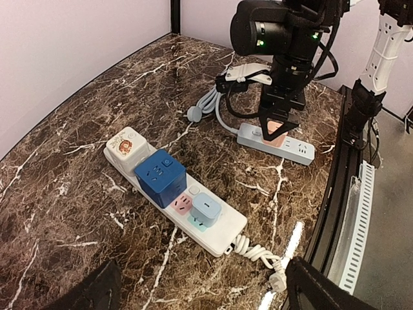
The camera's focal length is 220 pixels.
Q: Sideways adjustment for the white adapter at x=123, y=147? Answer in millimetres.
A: left by 130 mm
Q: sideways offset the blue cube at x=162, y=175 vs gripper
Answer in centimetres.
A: left by 6 cm
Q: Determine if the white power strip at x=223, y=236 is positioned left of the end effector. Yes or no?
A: no
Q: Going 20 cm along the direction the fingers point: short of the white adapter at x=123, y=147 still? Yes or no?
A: yes
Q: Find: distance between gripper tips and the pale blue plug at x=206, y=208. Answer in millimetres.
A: ~219 mm
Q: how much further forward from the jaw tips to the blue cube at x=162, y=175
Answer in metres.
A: ~0.22 m
